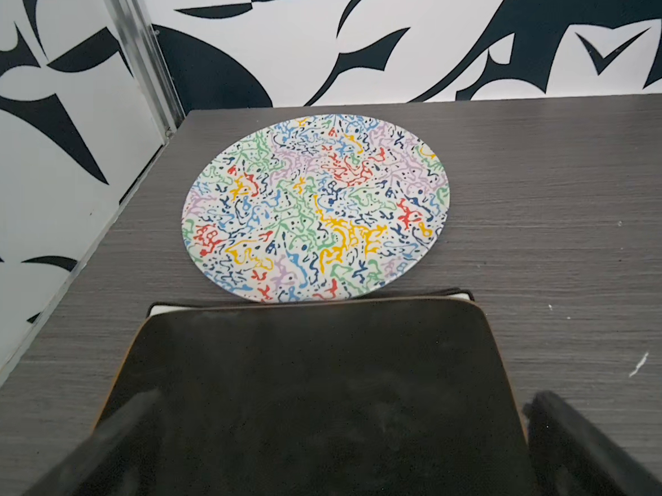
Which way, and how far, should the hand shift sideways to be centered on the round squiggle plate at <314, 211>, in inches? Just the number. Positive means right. -0.8
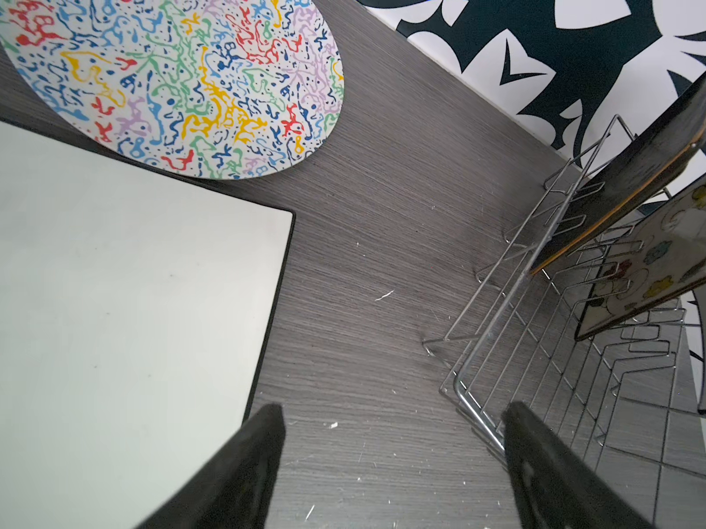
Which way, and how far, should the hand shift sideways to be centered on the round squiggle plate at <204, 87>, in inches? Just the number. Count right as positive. -6.3
